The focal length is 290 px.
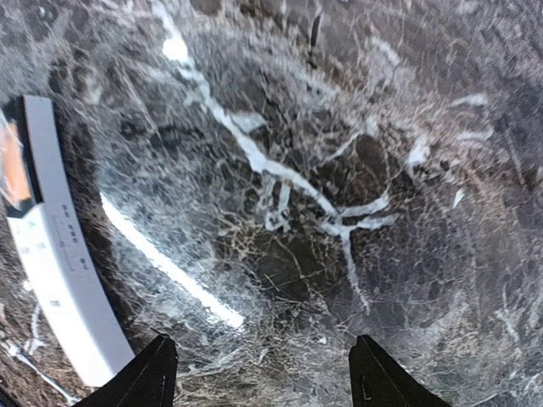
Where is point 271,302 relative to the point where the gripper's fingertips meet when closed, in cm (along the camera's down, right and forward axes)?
(-0.6, 0.3, 3.6)

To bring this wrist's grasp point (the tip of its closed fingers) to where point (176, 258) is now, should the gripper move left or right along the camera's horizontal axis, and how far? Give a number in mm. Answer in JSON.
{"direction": "left", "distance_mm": 40}

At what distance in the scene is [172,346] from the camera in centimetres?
9.3

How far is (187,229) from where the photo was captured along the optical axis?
12.5cm

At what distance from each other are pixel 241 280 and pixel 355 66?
0.346 feet

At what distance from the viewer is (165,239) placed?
126 mm

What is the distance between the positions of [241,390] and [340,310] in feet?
0.246

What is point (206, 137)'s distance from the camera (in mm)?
117

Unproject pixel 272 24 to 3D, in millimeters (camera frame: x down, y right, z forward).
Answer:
(-76, 4, 106)

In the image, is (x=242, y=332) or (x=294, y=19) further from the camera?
(x=242, y=332)

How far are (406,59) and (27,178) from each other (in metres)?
0.174

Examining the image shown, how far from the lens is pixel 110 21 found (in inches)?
4.23

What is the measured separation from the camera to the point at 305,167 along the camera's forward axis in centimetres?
11.7

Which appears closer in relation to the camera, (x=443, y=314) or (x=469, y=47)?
(x=469, y=47)

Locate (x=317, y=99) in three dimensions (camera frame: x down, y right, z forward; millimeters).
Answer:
(-42, 22, 112)

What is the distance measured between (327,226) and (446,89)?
0.085m

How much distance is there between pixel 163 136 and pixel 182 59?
34 mm

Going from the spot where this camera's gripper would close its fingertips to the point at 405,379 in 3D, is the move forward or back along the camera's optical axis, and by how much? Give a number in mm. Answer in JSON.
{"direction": "back", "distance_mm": 32}

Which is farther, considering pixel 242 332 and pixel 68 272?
pixel 242 332

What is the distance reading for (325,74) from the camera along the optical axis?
0.359ft

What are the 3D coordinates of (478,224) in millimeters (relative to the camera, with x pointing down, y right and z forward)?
(10, 107, 118)

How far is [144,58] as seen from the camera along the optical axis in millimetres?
111

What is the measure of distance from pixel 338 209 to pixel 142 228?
88 mm

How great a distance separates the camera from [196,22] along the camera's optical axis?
0.107 metres

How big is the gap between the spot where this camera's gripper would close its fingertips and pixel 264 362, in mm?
53
